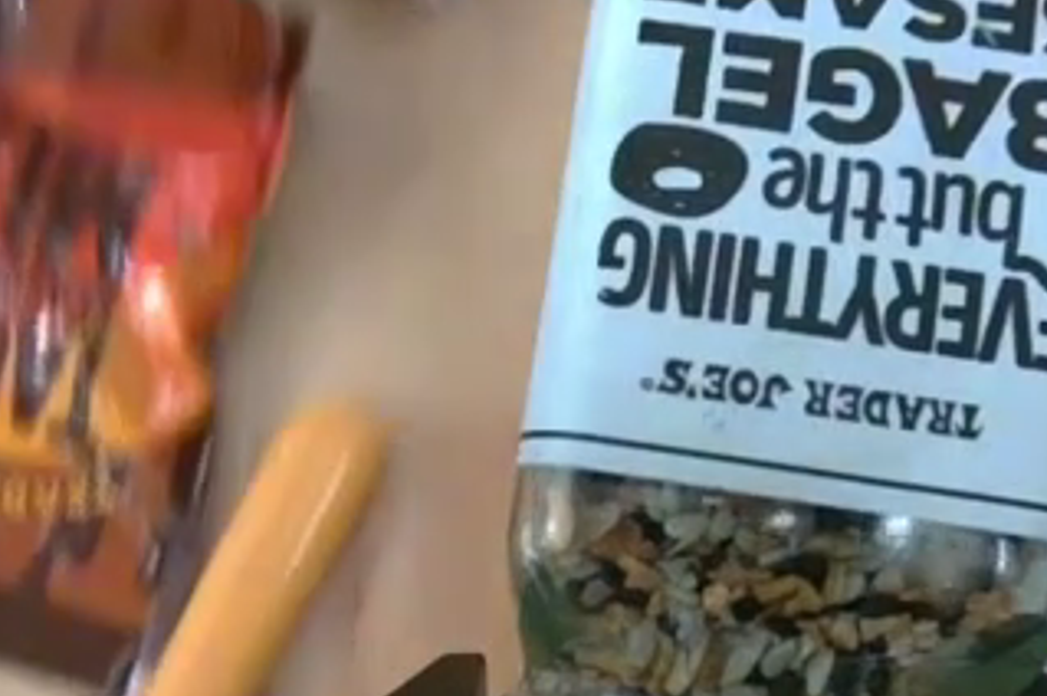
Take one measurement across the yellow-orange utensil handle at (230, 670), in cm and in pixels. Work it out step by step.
Physical size ≈ 1.6 cm
Endpoints: (173, 640), (263, 688)
Apparent size = sqrt((263 - 173)^2 + (688 - 640)^2) = 102 px
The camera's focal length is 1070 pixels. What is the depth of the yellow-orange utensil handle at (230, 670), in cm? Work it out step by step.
Distance from the camera = focal length * physical size / apparent size = 1070 * 1.6 / 102 = 16.8 cm
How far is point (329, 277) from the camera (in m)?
0.193
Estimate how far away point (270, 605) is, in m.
0.176
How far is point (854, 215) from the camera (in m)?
0.076
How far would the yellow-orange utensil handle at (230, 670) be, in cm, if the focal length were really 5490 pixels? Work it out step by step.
Distance from the camera = focal length * physical size / apparent size = 5490 * 1.6 / 102 = 86.1 cm
